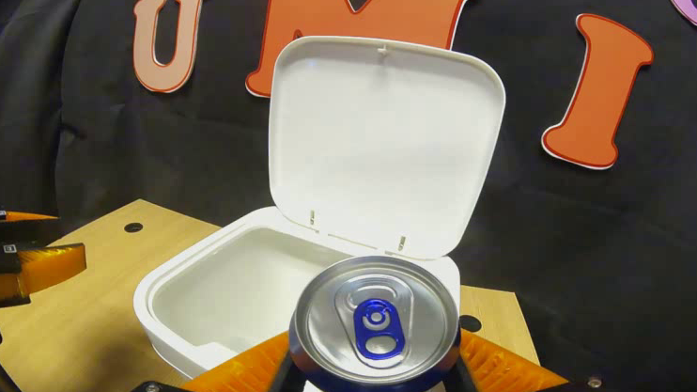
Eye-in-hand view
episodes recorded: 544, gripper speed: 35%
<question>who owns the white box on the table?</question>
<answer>can't tell from the photo</answer>
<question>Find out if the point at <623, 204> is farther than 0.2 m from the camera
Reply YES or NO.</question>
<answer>YES</answer>
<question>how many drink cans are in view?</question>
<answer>just one</answer>
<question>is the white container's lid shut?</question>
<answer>no, it's open</answer>
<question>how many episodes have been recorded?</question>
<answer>544 episodes</answer>
